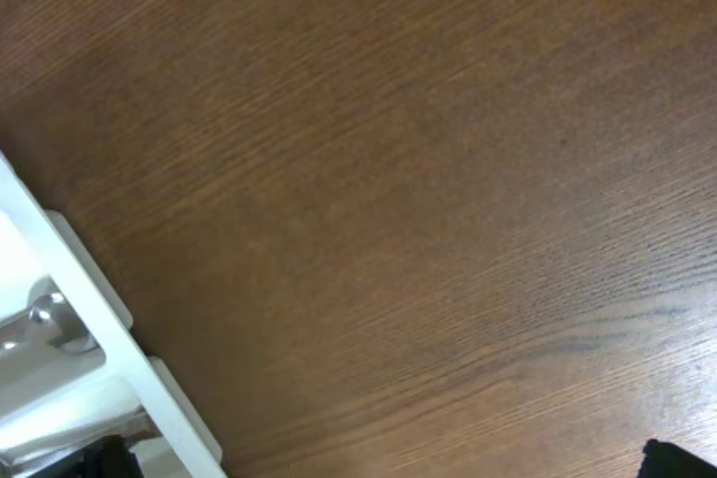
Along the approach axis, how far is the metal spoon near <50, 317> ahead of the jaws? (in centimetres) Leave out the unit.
20.7
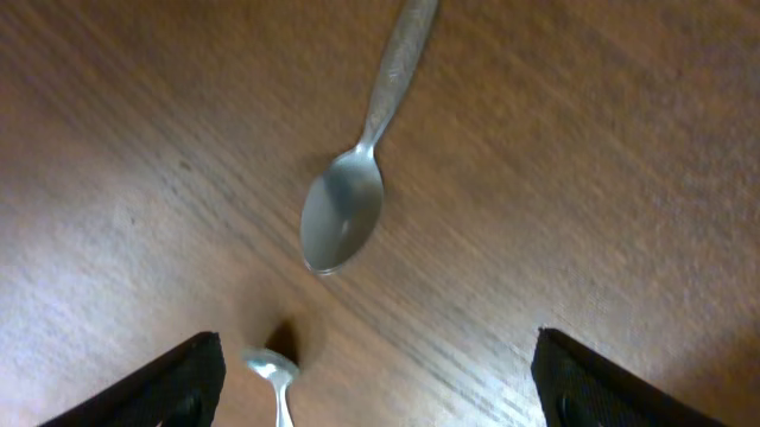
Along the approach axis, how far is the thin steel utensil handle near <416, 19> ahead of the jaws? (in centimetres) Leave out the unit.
7.0
